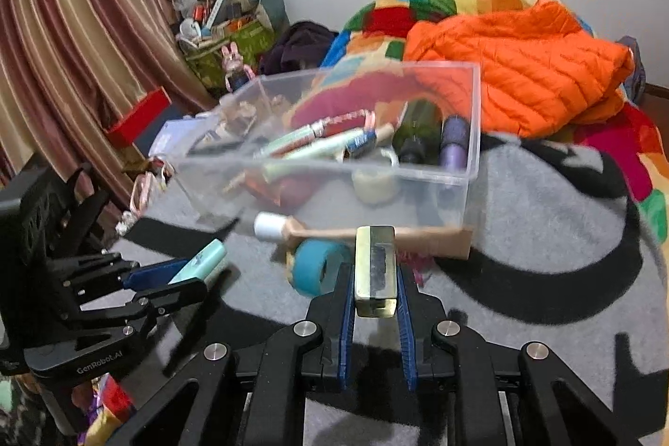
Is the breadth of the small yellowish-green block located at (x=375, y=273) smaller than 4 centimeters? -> Yes.
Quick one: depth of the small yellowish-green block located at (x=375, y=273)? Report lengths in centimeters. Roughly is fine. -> 11
